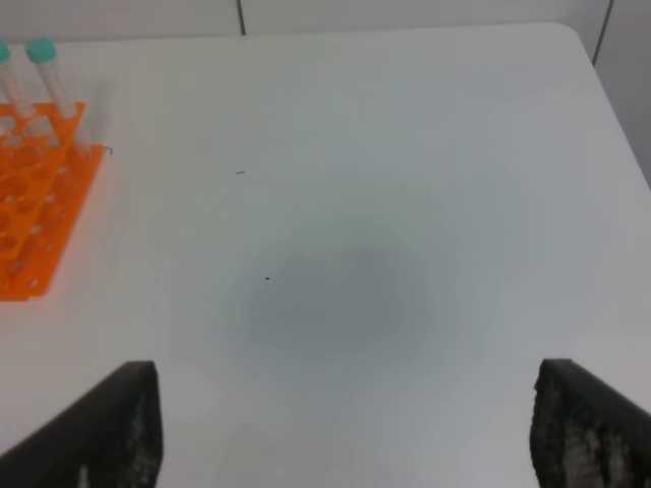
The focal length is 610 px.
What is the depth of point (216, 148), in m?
0.571
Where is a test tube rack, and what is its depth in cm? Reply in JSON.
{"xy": [46, 173], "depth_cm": 48.5}
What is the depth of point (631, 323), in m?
0.428
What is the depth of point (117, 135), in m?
0.589
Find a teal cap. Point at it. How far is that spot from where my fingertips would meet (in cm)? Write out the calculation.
Where the fingertips would meet: pixel (347, 404), depth ≈ 12.0 cm
Teal cap: pixel (42, 51), depth ≈ 48.0 cm
Forward = object depth − fingertip depth = 48.0 − 12.0 = 36.0 cm
Right of the fingertips ≈ -22.3 cm
Down from the fingertips ≈ -18.3 cm
Straight-line distance = √(forward² + right² + down²) = √(36.0² + (-22.3)² + (-18.3)²) = 46.1 cm
